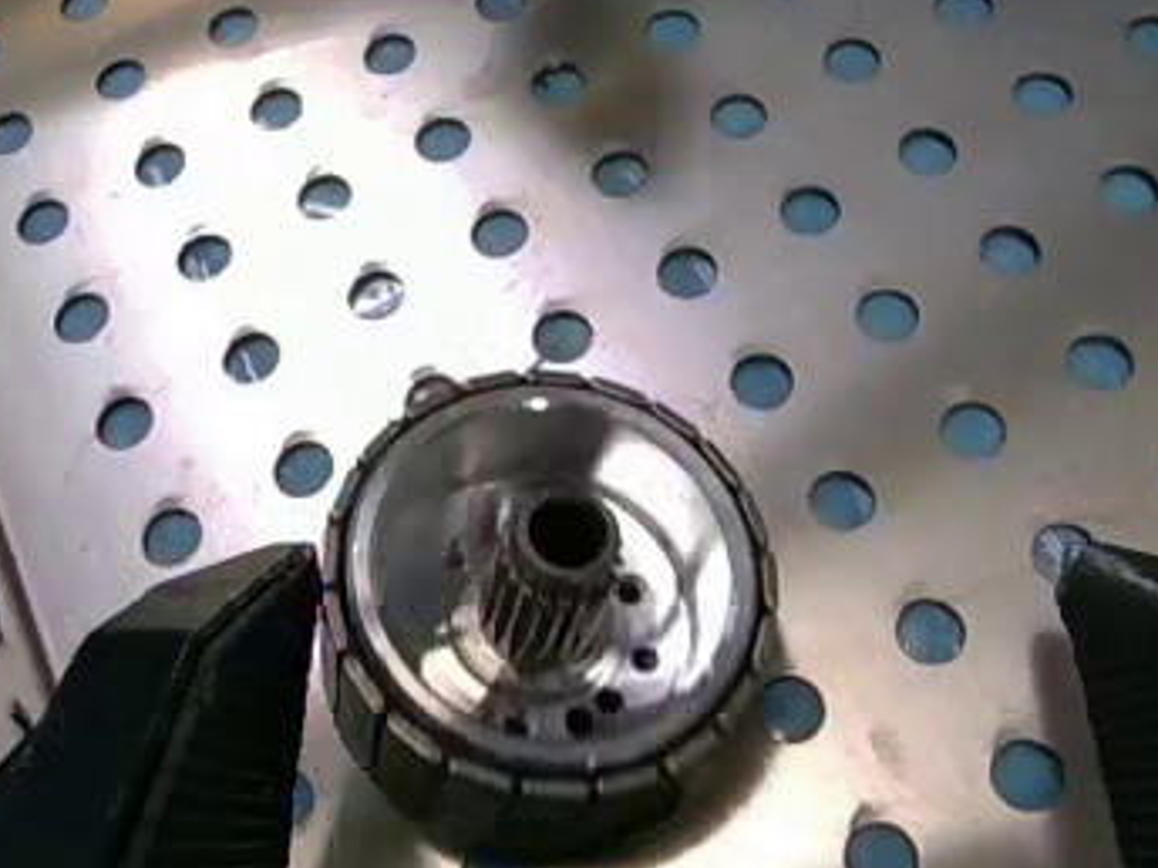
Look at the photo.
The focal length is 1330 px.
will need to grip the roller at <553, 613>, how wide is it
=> 3.5 cm
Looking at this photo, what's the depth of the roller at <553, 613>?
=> 9.9 cm
